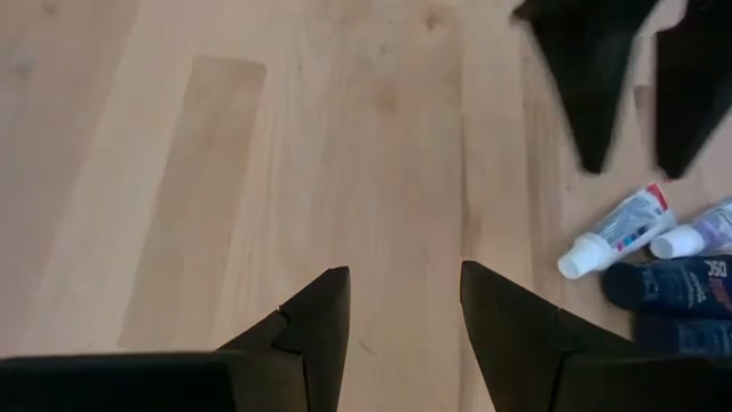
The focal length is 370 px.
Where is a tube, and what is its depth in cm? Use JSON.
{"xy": [642, 218], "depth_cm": 23.8}
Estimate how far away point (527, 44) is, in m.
0.291
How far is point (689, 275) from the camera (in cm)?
22.5
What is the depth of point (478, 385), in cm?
21.0
